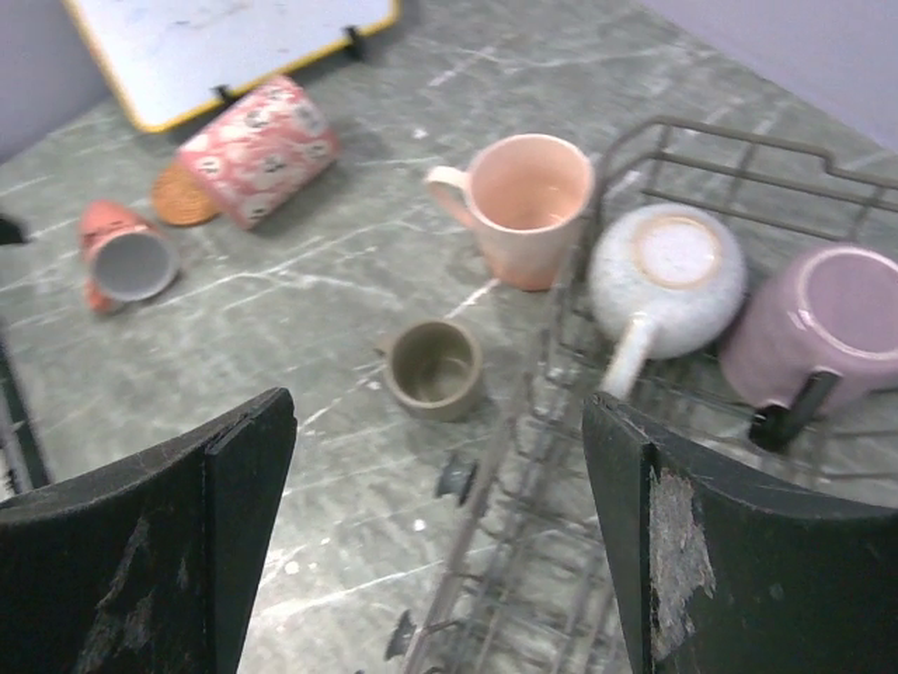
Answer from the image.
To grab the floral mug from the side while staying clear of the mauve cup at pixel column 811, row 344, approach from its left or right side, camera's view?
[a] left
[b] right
[a]
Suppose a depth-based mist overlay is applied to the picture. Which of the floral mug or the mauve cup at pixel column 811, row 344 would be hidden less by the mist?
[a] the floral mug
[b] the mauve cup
[b]
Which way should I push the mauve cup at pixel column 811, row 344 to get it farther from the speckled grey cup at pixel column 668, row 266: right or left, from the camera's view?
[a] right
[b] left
[a]
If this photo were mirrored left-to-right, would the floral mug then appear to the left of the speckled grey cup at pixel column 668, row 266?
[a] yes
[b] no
[b]
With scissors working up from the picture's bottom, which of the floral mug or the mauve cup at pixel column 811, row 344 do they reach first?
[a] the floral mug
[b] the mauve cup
[b]
